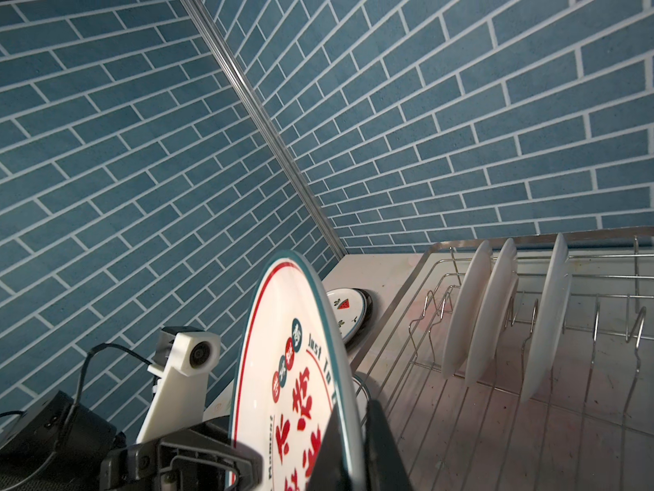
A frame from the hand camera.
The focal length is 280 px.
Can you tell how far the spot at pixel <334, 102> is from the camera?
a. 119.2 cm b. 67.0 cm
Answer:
b. 67.0 cm
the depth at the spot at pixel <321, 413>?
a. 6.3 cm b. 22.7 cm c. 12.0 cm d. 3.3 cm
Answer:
c. 12.0 cm
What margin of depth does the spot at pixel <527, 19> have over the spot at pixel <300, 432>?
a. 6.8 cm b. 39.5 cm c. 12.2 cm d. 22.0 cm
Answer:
d. 22.0 cm
